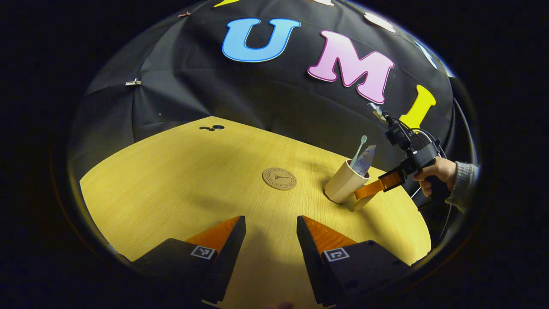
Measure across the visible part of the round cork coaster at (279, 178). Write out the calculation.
Real span ~ 8.9 cm
Opposite edges: (262, 174), (296, 183)
Apparent span = sqrt((296 - 262)**2 + (183 - 174)**2) = 35 px
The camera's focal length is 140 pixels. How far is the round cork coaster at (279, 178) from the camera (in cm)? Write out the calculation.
Distance = focal length * real span / apparent span = 140 * 8.9 / 35 = 35.6 cm
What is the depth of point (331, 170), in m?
0.447
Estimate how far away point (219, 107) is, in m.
0.621
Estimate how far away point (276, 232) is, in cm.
19.4
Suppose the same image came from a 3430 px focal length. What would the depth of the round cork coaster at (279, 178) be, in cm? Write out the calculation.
Distance = focal length * real span / apparent span = 3430 * 8.9 / 35 = 872.2 cm
